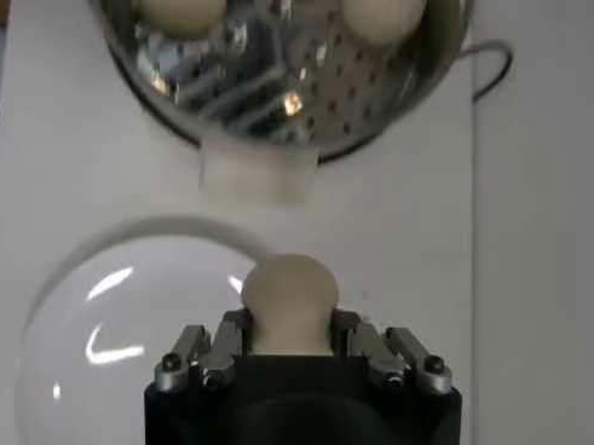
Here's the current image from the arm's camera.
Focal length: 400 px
3D distance between the point at (563, 295) and the baozi at (290, 299) ... 12.7 in
the point at (499, 241) depth value ... 19.8 in
Distance (the point at (293, 96), the point at (450, 195)) ... 11.2 in
distance from camera to the baozi at (290, 299) ... 8.7 in
the point at (450, 195) distance from lens ... 20.9 in
the point at (293, 96) observed depth ... 13.7 in
depth reading for the point at (563, 295) ... 15.9 in
